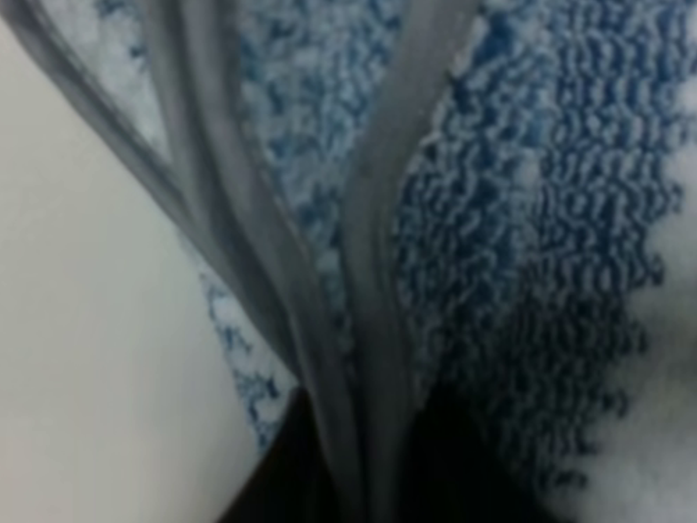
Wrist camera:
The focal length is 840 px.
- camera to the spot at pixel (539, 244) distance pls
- ~113 mm.
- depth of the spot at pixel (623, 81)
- ~109 mm.
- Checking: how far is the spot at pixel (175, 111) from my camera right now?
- ~117 mm.
